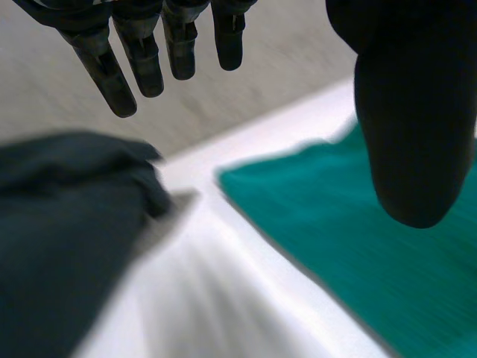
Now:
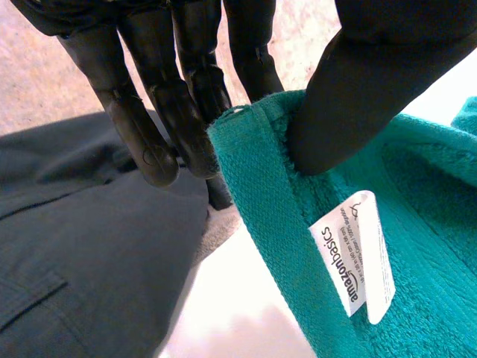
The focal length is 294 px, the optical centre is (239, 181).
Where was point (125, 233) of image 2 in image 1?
[62, 242]
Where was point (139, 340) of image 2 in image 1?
[70, 331]
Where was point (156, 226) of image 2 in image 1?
[92, 236]
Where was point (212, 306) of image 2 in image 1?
[138, 303]
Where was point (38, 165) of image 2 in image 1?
out of view
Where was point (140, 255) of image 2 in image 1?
[75, 260]
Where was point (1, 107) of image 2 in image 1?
out of view
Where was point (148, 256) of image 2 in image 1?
[82, 261]
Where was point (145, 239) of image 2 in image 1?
[81, 247]
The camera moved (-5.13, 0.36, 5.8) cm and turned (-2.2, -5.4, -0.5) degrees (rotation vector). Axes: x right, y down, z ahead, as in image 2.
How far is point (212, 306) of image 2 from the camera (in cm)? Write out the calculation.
Same point in image 1: (138, 303)
Lens distortion: small
Corrected for the turn = (138, 303) rotated by (2.2, 5.4, 0.5) degrees = (168, 286)
Shift in x = 168 - 212 = -44 px
Pixels from centre = 168 - 239 = -71 px
Depth = (focal length * move right - pixels from centre * move ahead) / shift = (294 * (-5.13) - (-71) * 5.8) / (-44) = (-1508.22 - (-411.8)) / (-44) = -1096.42 / (-44) = 24.9 cm
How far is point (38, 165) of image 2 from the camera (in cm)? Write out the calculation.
Same point in image 1: out of view, so can't triangulate
Estimated depth ~ 32.8 cm
